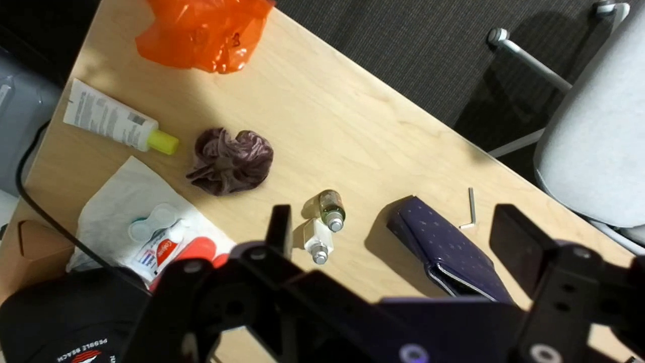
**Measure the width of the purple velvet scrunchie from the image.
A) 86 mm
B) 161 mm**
A

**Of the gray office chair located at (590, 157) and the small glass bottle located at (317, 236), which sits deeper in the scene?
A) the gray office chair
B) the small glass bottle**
A

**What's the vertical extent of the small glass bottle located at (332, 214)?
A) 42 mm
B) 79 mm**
B

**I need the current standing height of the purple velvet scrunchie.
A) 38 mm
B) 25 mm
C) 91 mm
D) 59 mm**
A

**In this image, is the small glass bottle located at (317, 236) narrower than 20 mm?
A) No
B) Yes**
A

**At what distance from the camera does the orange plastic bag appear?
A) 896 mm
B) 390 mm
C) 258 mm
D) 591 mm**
B

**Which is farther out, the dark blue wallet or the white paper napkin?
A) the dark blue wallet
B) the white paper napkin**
B

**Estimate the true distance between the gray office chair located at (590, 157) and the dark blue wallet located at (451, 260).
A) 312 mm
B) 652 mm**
B

